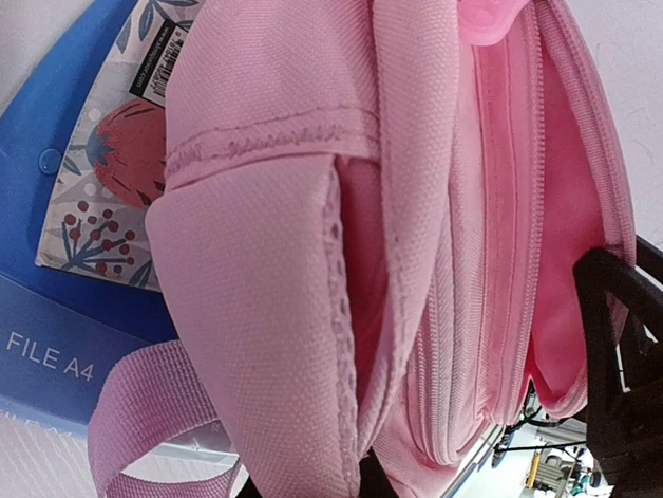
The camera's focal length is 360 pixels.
farther from camera: the surface at (507, 472) or the surface at (191, 57)? -> The surface at (507, 472)
How far from the camera would you say the surface at (613, 292) is? -> About 9.7 centimeters
How much farther away does the surface at (58, 141) sit than the surface at (380, 84)? -> About 3.1 centimeters
the depth at the surface at (19, 361)? -> About 8.0 centimeters
